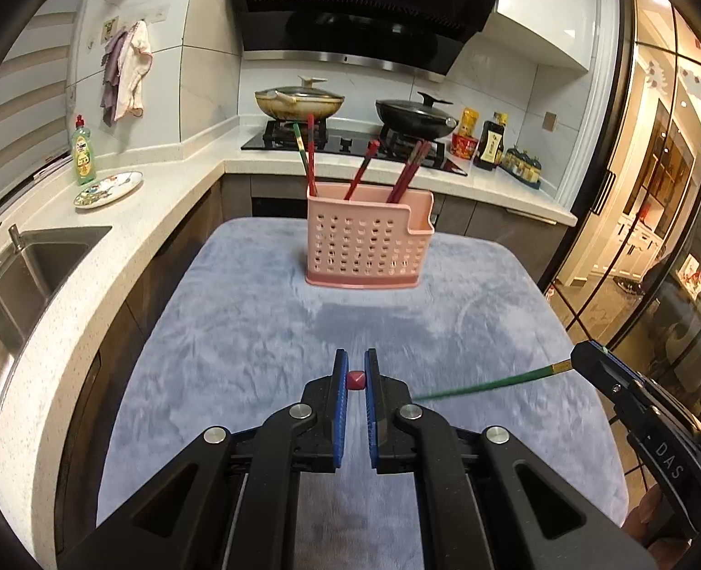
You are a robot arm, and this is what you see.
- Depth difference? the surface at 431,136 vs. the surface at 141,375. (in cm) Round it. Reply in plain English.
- Along the optical axis, the surface at 431,136 is offset behind the surface at 141,375 by 62 centimeters.
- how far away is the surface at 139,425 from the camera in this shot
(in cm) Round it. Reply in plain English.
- In this image, the depth of the surface at 139,425 is roughly 22 centimeters.
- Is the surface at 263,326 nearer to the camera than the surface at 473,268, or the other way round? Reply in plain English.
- In the depth comparison of the surface at 473,268 and the surface at 263,326, the closer one is the surface at 263,326.
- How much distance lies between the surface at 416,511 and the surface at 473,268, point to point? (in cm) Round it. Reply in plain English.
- Going straight from the surface at 416,511 to the surface at 473,268 covers 45 centimeters.
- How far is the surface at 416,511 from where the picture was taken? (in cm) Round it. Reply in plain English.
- The photo places the surface at 416,511 at a depth of 20 centimeters.
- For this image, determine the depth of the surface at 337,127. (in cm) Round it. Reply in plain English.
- Relative to the camera, the surface at 337,127 sits at a depth of 113 centimeters.
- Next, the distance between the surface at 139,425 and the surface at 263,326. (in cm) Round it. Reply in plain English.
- Going straight from the surface at 139,425 to the surface at 263,326 covers 21 centimeters.
